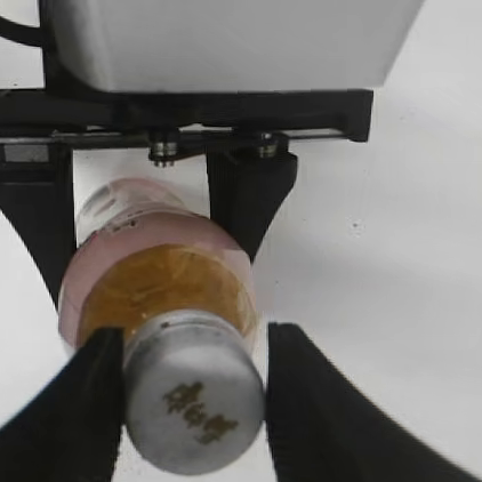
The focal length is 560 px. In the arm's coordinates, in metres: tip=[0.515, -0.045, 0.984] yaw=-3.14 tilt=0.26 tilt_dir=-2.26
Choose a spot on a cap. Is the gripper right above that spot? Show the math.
Cap: at (194, 388)
Going straight down, the gripper lands at: (198, 370)
Gap right in the picture ≈ -0.003 m
Gap up in the picture ≈ 0.003 m
Picture right, in the arm's axes = (cos(yaw), sin(yaw)) = (cos(-3.14), sin(-3.14)) = (-1.000, -0.002)
Picture up, in the arm's axes = (-sin(yaw), cos(yaw)) = (0.002, -1.000)
Move = gap right × picture right + gap up × picture up = -0.003 × (-1.000, -0.002) + 0.003 × (0.002, -1.000) = (0.003, -0.003) m
Goal = tip + move = (0.515, -0.045) + (0.003, -0.003) = (0.518, -0.048) m
Distance to move = √(0.003² + (-0.003)²) = 0.004 m
Lined up (within 0.02 m)? 0.004 < 0.02, so yes
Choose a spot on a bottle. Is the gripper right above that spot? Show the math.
Bottle: at (157, 271)
Going straight down, the gripper lands at: (198, 370)
Gap right in the picture ≈ -0.006 m
Gap up in the picture ≈ 0.016 m
Picture right, in the arm's axes = (cos(yaw), sin(yaw)) = (cos(-3.14), sin(-3.14)) = (-1.000, -0.002)
Picture up, in the arm's axes = (-sin(yaw), cos(yaw)) = (0.002, -1.000)
Move = gap right × picture right + gap up × picture up = -0.006 × (-1.000, -0.002) + 0.016 × (0.002, -1.000) = (0.006, -0.016) m
Goal = tip + move = (0.515, -0.045) + (0.006, -0.016) = (0.521, -0.061) m
Distance to move = √(0.006² + (-0.016)²) = 0.017 m
Lined up (within 0.02 m)? 0.017 < 0.02, so yes
